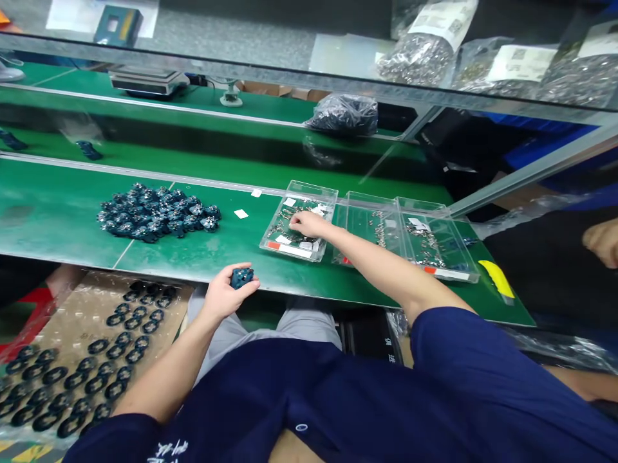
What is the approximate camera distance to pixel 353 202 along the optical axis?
768mm

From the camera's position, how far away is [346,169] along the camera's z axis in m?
1.405

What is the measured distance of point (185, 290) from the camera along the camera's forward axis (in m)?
0.685

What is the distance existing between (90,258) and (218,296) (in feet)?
1.270

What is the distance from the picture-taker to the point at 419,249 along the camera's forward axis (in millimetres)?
710

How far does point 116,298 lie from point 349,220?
929 mm

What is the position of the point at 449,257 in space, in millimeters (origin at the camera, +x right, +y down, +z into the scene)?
(394, 101, 723)

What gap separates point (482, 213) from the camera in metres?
1.636

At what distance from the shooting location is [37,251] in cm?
34.4

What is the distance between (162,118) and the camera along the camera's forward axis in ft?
3.240

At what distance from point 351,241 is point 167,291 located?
72.9 centimetres

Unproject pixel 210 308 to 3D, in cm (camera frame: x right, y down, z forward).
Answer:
(-16.1, 17.2, 30.7)

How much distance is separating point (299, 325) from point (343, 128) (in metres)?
1.076

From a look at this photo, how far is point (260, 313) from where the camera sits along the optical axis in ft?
3.456

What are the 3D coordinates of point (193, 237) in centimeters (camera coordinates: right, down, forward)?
(-31.0, 2.2, 49.1)

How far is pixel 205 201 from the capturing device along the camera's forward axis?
1.860 ft
